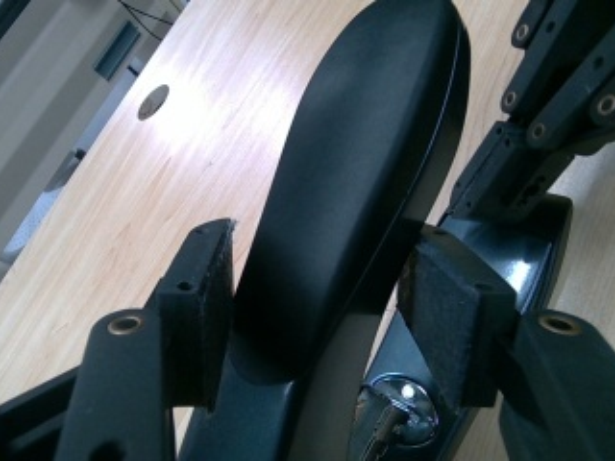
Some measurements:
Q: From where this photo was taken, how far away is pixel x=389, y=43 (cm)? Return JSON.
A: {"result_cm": 8.4}
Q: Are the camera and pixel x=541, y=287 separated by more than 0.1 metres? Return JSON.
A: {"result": true}
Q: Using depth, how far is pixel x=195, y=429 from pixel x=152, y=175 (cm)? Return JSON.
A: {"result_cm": 32.6}
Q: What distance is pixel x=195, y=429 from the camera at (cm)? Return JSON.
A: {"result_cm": 9.2}
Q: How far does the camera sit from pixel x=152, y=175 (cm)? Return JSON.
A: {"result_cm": 37.9}
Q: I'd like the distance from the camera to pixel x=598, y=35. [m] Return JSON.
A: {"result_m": 0.129}
